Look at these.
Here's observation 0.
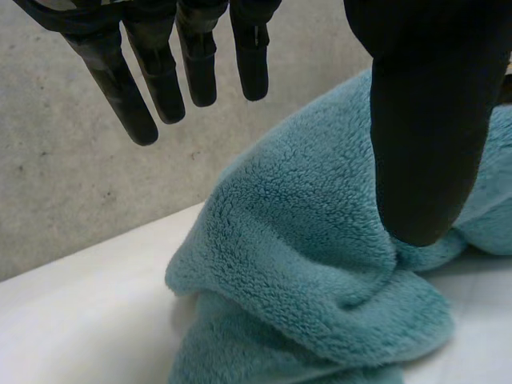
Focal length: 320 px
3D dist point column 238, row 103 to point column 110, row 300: 60.4 cm
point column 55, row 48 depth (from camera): 51.0 cm
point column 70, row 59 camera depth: 52.4 cm
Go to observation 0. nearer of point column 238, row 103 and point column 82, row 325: point column 82, row 325
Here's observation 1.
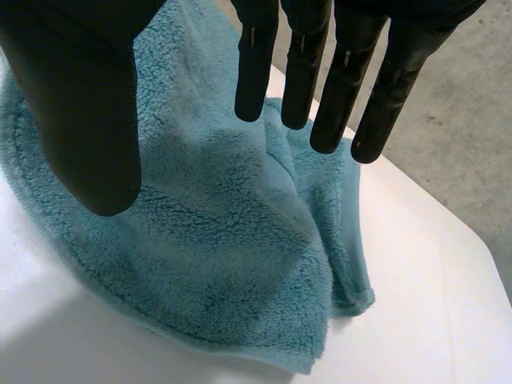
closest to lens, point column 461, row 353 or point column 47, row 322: point column 47, row 322
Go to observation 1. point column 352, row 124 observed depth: 64.9 cm
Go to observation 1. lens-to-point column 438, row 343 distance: 26.9 cm
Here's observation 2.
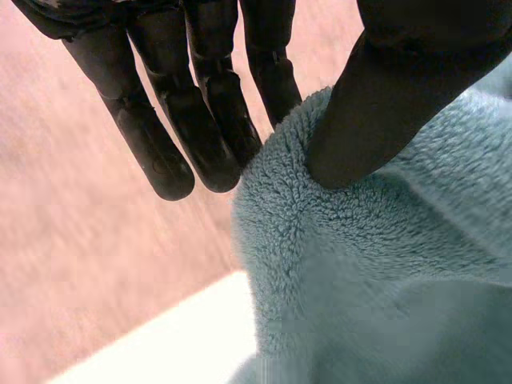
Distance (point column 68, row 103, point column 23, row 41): 12.5 cm
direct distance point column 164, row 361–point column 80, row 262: 26.4 cm
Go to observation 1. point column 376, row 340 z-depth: 22.9 cm
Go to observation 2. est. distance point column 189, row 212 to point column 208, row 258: 11.0 cm
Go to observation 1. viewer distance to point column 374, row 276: 28.8 cm
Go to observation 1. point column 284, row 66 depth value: 67.1 cm
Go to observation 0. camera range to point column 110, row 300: 31.1 cm
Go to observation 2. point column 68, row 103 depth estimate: 59.0 cm
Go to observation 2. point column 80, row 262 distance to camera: 59.8 cm
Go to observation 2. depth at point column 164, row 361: 47.5 cm
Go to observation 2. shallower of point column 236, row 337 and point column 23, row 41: point column 236, row 337
